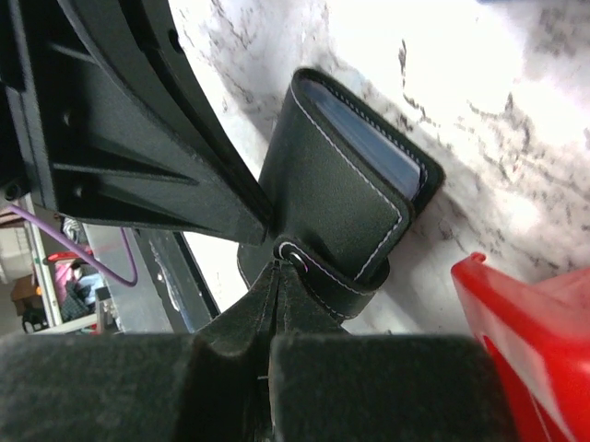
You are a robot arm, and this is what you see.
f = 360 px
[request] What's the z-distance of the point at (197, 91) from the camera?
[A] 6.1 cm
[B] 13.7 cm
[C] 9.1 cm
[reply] B
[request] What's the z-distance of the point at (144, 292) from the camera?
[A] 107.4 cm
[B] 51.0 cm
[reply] B
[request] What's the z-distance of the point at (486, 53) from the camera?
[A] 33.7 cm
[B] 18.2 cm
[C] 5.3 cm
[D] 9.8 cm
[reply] D
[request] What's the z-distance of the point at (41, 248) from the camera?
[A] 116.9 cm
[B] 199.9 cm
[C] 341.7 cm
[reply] B
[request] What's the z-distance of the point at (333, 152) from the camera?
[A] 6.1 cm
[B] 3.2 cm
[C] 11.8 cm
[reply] C
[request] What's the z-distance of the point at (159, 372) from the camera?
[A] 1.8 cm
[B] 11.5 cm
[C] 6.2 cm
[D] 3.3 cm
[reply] D
